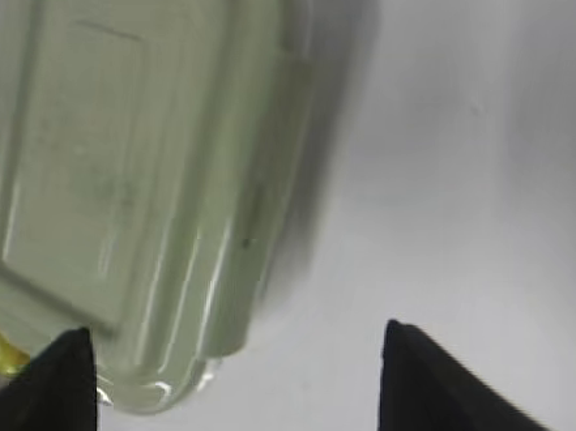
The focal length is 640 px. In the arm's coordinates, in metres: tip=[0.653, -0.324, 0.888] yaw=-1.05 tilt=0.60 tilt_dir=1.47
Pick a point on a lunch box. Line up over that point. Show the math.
Lunch box: at (136, 143)
Spot straight below the gripper: (371, 293)
Gap right in the picture ≈ -0.048 m
Gap up in the picture ≈ 0.045 m
Picture right, in the arm's axes = (cos(yaw), sin(yaw)) = (cos(-1.05), sin(-1.05)) = (0.498, -0.867)
Picture up, in the arm's axes = (-sin(yaw), cos(yaw)) = (0.867, 0.498)
Move = gap right × picture right + gap up × picture up = -0.048 × (0.498, -0.867) + 0.045 × (0.867, 0.498) = (0.015, 0.064) m
New position = tip + move = (0.653, -0.324) + (0.015, 0.064) = (0.668, -0.260) m
Length of the move = √(0.015² + 0.064²) = 0.066 m
Lined up already (within 0.02 m)? 0.066 ≥ 0.02, so no
